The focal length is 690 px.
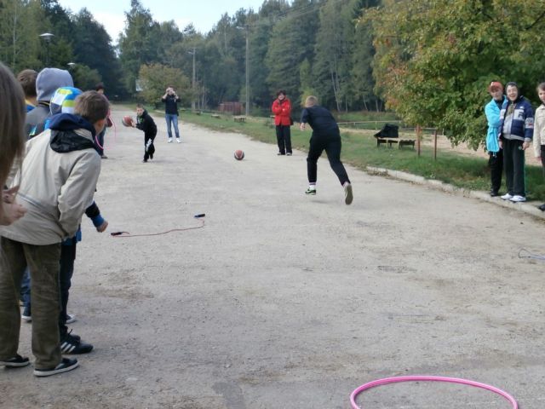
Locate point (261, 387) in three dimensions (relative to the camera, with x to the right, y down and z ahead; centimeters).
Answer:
(-7, 116, 441)

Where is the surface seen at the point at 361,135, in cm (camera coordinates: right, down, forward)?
(408, -314, 3173)

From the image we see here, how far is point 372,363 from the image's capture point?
4812mm

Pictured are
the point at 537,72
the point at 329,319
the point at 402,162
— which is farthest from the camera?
the point at 402,162

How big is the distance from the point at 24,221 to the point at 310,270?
141 inches

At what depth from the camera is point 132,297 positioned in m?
6.31

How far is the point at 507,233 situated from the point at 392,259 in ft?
7.47

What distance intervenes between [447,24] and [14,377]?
11305 mm

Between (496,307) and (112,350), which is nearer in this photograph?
(112,350)

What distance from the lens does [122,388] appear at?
4.37 metres

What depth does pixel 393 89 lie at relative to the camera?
49.3 ft

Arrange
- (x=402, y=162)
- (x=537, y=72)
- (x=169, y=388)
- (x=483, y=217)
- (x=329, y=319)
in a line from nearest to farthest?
(x=169, y=388) < (x=329, y=319) < (x=483, y=217) < (x=537, y=72) < (x=402, y=162)

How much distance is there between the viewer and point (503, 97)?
11836 millimetres

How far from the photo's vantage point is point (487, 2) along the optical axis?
44.1 feet

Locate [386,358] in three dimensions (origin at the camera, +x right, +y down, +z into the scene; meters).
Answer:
(0.81, 1.09, 4.90)

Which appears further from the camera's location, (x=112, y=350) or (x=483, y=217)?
(x=483, y=217)

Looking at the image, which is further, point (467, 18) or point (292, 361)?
point (467, 18)

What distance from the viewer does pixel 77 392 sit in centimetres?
432

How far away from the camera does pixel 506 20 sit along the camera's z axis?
13.2 m

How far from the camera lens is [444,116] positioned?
13969mm

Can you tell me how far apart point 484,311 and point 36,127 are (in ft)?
13.5

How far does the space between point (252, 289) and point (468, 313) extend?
6.55 feet

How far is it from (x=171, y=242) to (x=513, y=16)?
8.44m
